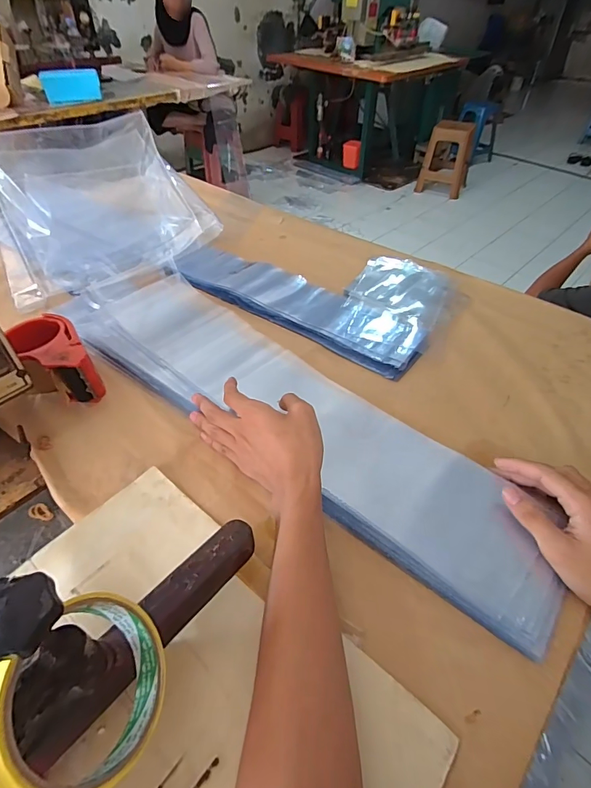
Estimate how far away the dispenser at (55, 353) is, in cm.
49.2
